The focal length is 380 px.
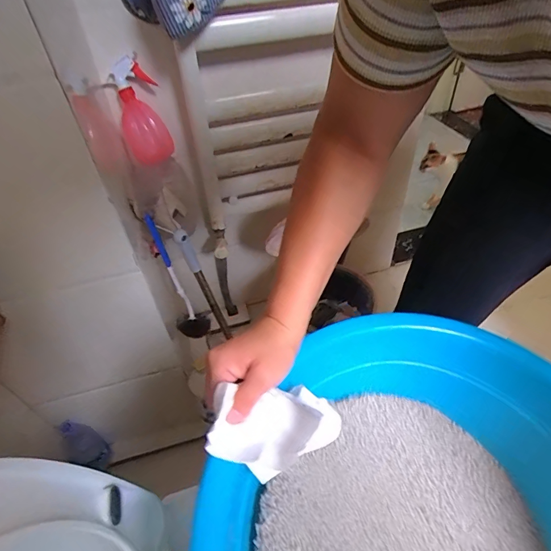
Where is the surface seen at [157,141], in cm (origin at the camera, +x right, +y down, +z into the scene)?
(-25.7, -29.2, 82.4)

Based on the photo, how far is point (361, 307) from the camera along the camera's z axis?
97.2 centimetres

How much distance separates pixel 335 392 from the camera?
19.24 inches

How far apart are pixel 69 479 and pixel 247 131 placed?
2.330ft

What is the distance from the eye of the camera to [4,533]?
263 millimetres

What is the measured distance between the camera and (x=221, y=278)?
1159mm

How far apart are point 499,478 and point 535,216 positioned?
0.343 m

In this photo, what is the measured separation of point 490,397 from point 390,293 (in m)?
0.919

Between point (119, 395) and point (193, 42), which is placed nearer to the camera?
point (193, 42)

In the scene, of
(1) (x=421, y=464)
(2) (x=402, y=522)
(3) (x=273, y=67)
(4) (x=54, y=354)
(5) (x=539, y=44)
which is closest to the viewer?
(5) (x=539, y=44)

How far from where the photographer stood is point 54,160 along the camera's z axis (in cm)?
59.3

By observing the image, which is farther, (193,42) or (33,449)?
(33,449)

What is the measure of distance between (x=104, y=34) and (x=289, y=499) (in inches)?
33.48

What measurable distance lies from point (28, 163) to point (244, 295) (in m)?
0.789

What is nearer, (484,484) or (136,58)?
(484,484)

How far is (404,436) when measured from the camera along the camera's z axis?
489 mm

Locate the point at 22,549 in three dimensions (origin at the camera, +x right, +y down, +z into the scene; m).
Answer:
(-0.183, 0.198, 0.273)

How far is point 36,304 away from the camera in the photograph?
0.627 meters

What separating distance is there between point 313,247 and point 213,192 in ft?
1.934

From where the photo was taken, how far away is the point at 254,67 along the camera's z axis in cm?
77.7

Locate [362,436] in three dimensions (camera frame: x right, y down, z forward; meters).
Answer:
(0.109, 0.202, 0.474)

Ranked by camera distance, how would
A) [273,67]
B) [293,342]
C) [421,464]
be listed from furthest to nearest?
1. [273,67]
2. [421,464]
3. [293,342]

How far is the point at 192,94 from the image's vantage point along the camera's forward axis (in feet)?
2.409
